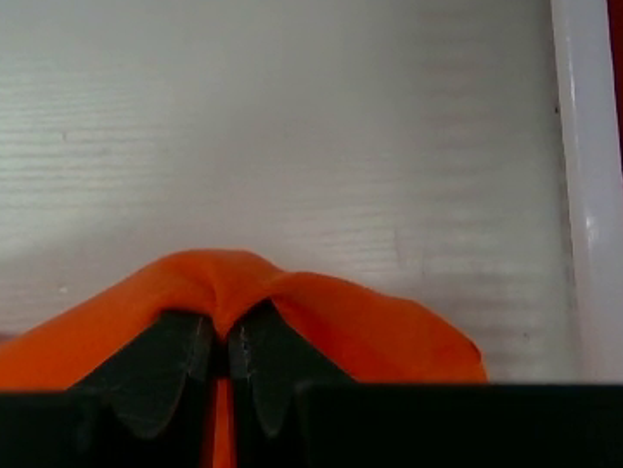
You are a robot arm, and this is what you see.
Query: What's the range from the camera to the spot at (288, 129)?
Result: 280 mm
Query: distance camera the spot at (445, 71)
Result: 285 mm
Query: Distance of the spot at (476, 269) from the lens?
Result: 288 mm
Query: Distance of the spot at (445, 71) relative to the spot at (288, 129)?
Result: 69 mm
